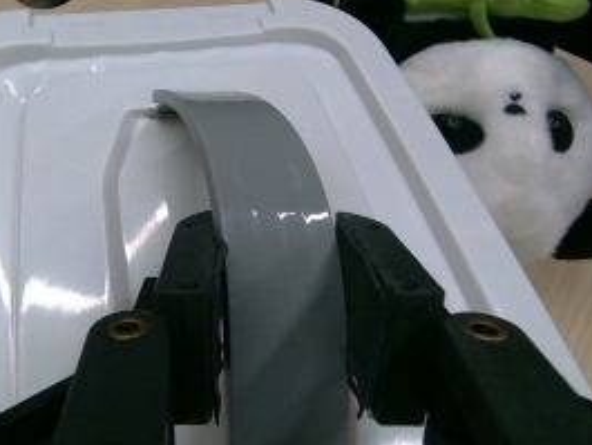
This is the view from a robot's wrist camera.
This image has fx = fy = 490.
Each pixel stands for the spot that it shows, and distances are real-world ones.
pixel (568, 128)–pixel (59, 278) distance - 9 in
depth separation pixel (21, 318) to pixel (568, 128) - 5 in
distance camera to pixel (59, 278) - 6 in
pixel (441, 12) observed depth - 11 in
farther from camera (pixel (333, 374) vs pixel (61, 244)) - pixel (61, 244)
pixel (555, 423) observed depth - 2 in
